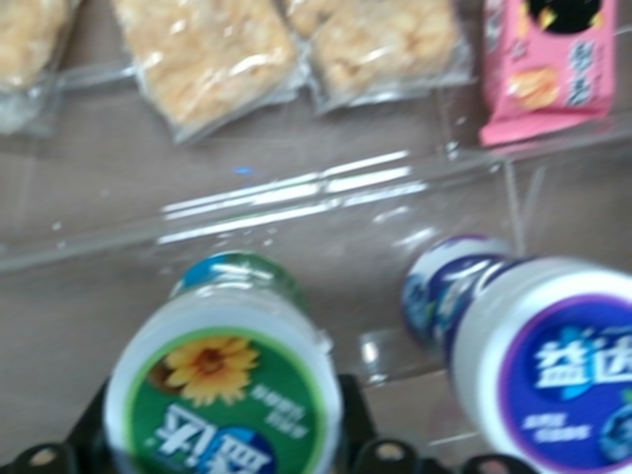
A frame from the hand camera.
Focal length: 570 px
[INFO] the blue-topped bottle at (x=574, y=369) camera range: 141mm
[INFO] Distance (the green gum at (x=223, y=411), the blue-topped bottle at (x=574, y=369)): 83mm
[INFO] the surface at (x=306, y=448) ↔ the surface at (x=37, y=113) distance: 204mm
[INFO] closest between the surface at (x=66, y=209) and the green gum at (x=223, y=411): The green gum at (x=223, y=411)
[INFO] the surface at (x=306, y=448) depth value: 130mm
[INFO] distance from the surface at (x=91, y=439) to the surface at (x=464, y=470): 74mm
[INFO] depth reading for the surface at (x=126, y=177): 290mm
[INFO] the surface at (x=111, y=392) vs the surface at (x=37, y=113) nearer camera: The surface at (x=111, y=392)
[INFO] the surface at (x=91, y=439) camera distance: 115mm
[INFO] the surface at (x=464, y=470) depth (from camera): 111mm
